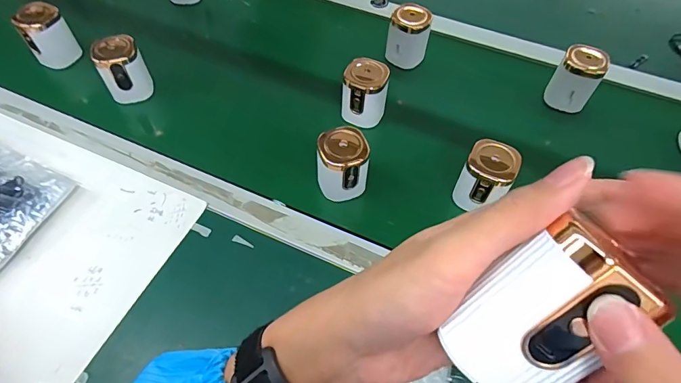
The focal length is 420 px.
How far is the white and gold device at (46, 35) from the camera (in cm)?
60.5
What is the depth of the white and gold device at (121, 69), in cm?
56.0
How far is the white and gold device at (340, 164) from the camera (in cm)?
47.9
